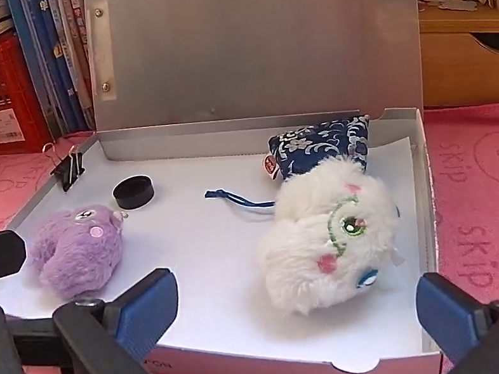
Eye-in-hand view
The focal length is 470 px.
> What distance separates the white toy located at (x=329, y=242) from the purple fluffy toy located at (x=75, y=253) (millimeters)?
about 159 mm
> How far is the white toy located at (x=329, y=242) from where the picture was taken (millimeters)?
about 237 mm
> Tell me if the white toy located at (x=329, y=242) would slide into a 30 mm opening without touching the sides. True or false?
false
